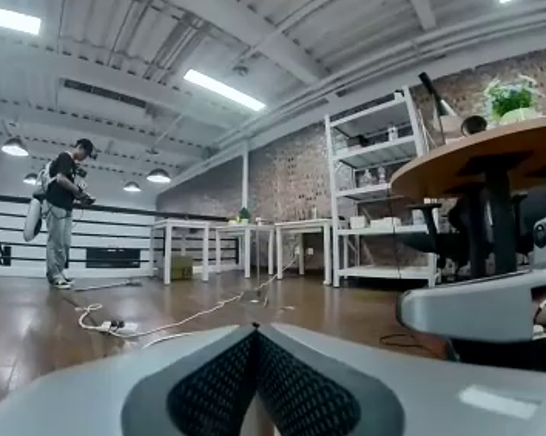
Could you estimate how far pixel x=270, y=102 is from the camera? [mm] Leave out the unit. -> 3831
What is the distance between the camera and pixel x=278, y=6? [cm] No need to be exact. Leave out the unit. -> 204
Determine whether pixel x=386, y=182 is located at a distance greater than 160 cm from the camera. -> yes
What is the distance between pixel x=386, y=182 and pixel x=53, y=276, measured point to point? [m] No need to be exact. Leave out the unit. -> 3.57
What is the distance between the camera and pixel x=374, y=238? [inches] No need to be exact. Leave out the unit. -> 112
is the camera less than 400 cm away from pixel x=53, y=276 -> yes
